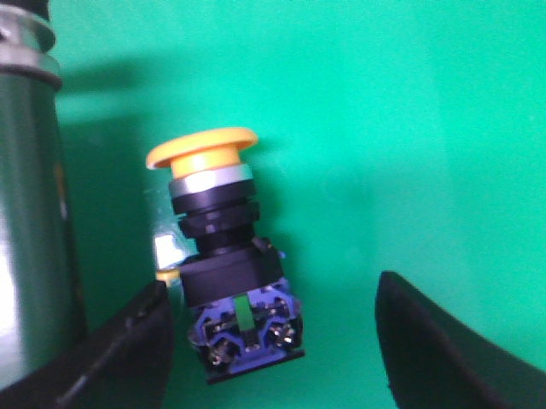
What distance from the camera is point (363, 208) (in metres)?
0.171

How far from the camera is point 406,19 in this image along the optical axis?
0.182 m

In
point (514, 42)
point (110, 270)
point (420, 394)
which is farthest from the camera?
point (514, 42)

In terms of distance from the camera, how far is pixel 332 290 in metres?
0.166

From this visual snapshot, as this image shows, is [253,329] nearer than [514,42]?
Yes

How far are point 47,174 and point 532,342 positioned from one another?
7.36 inches

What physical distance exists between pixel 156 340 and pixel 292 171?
3.51 inches

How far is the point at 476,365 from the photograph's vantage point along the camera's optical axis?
0.071 m

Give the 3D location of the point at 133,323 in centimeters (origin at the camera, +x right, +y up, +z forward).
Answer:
(-2.9, -2.7, 8.9)

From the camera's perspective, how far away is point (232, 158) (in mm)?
135

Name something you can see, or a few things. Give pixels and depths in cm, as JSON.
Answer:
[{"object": "shiny metal cylinder", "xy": [26, 213], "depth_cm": 9.6}, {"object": "green belt", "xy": [409, 127], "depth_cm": 17.7}]

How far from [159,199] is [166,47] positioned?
6.1 cm

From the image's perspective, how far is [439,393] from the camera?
0.259 feet

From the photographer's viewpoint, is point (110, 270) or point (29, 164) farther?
point (110, 270)

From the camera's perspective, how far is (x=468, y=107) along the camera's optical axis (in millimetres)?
180

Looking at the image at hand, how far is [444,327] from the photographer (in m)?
0.084

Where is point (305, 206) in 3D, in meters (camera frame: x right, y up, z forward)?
(0.014, -0.005, 0.168)

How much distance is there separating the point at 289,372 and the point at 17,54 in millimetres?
135
